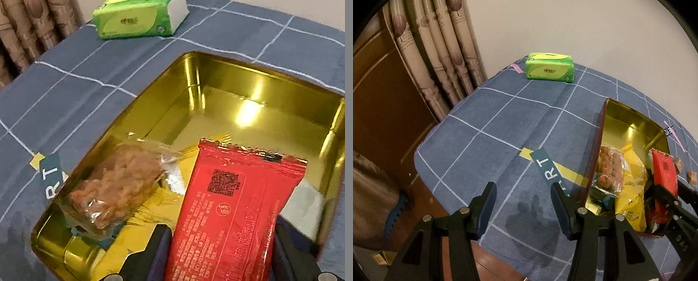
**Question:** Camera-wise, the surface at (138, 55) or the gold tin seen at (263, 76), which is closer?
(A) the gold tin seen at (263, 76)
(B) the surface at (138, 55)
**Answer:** (A) the gold tin seen at (263, 76)

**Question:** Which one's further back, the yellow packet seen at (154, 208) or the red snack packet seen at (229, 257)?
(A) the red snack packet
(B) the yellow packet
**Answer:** (B) the yellow packet

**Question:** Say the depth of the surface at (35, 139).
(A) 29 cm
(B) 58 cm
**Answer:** (A) 29 cm

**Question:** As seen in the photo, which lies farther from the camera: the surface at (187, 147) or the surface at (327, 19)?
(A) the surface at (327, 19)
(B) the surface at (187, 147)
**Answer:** (A) the surface at (327, 19)

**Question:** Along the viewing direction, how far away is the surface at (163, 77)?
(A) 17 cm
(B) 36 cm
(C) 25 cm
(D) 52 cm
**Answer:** (C) 25 cm

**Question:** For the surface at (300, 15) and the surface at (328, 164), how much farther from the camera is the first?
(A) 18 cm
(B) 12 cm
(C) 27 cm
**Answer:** (A) 18 cm

